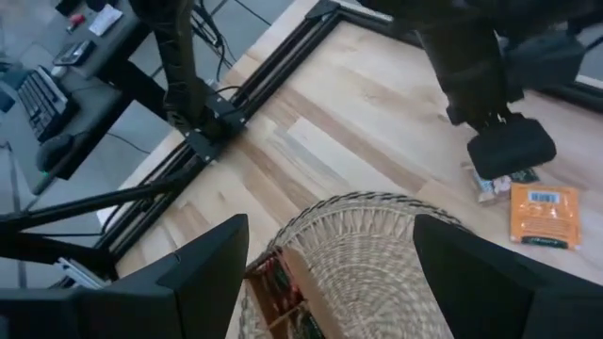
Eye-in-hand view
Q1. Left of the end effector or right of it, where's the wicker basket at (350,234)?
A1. right

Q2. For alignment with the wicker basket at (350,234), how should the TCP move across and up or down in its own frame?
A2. right: 6.1 cm, then down: 19.2 cm

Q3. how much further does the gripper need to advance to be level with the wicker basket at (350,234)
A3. 29.9 cm

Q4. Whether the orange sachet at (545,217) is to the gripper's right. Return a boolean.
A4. true

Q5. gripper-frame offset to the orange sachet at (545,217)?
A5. right: 28.0 cm, then down: 12.3 cm, then forward: 22.4 cm

